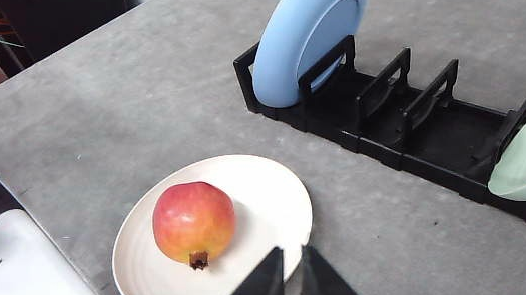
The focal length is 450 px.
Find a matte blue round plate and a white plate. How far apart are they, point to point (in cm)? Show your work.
Matte blue round plate: pixel (321, 8), depth ≈ 46.0 cm
White plate: pixel (176, 294), depth ≈ 42.3 cm
Offset in the image plane ≈ 31.1 cm
Depth offset = 46.0 − 42.3 = 3.7 cm
Total distance = √(offset in the image plane² + depth offset²) = √(31.1² + 3.7²) = 31.3 cm
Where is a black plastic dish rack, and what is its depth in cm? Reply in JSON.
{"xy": [439, 138], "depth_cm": 49.9}
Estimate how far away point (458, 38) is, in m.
0.64
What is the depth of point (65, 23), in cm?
165.2
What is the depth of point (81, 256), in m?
0.48
